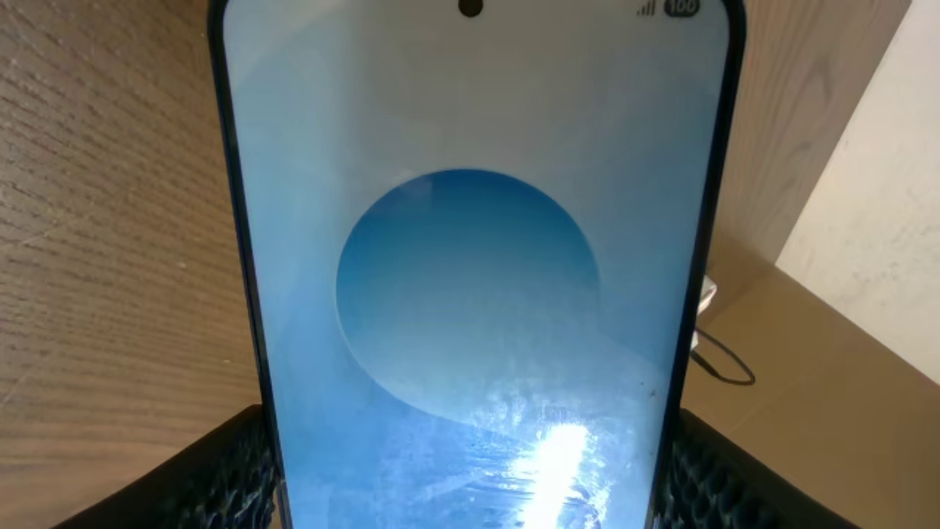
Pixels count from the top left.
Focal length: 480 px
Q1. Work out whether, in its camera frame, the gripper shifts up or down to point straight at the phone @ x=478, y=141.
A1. up

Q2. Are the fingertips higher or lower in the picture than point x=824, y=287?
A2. lower

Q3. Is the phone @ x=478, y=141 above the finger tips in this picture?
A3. yes

